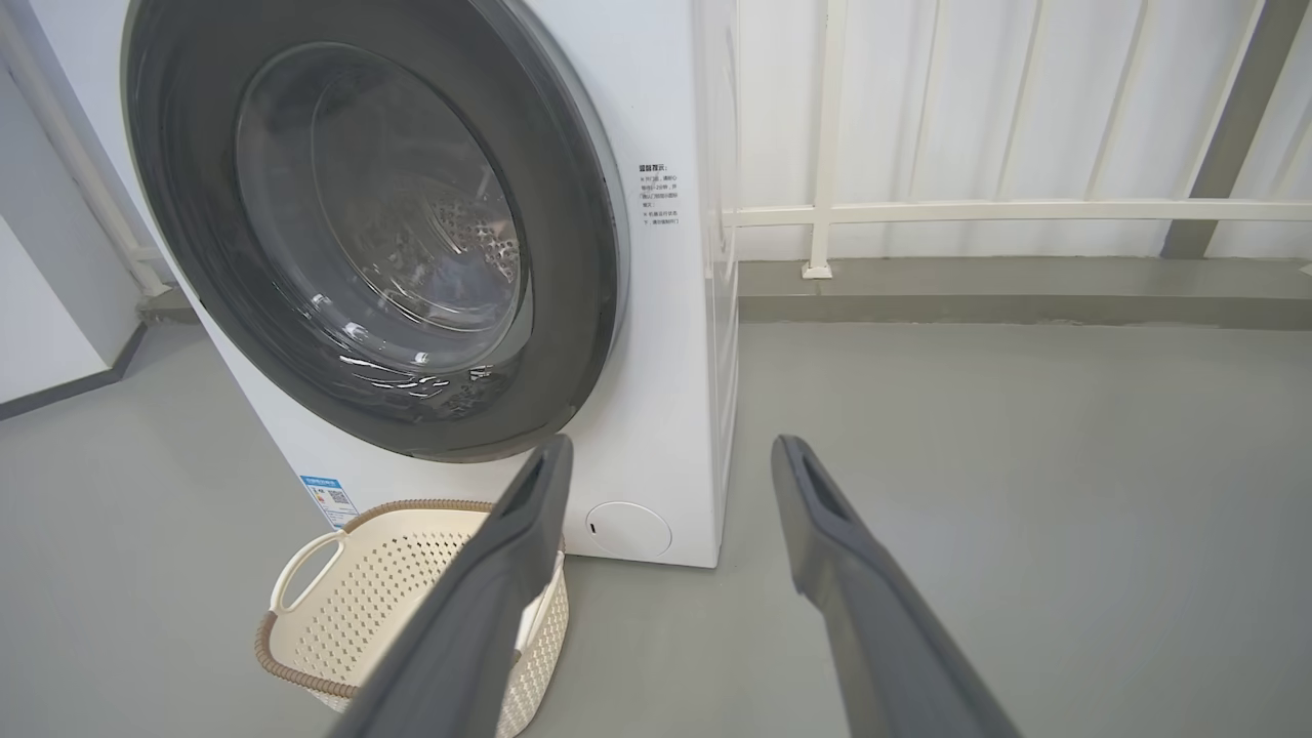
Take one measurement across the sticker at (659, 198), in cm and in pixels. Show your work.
Actual span ≈ 4.4 cm
Endpoints: (659, 164), (659, 226)
Span in pixels = 226 − 164 = 62 px
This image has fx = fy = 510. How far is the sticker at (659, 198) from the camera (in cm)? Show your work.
Depth = focal length × actual span ÷ span in pixels = 510 × 4.4 ÷ 62 = 36.2 cm
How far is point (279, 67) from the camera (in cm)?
38.7
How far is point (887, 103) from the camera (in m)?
1.01
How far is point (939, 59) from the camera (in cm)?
95.0
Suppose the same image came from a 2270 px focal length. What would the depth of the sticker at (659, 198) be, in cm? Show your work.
Depth = focal length × actual span ÷ span in pixels = 2270 × 4.4 ÷ 62 = 161.1 cm
